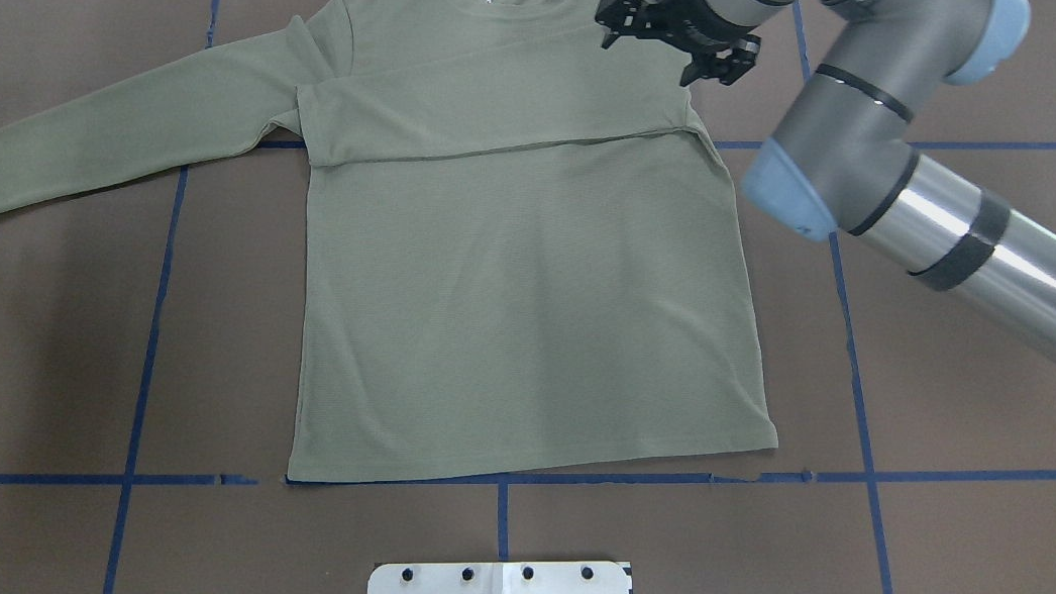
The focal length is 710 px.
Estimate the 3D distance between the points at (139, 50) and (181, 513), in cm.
59.3
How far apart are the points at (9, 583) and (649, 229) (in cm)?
77.3
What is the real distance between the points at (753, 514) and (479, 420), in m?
0.31
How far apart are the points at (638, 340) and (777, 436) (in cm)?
18.1
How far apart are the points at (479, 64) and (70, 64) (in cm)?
54.1
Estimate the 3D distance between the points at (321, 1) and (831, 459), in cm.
85.8
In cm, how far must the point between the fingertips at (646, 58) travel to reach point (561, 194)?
21.0
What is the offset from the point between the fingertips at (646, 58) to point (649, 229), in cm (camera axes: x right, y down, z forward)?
2.5, 17.8, 12.4
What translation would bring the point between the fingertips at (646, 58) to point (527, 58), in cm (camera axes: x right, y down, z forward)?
-12.2, -5.1, 20.8
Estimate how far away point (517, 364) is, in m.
0.80
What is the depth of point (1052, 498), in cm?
76.1
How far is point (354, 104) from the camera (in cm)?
90.2
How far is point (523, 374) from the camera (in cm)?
79.4
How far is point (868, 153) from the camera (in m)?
0.48
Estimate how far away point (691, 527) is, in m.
0.74
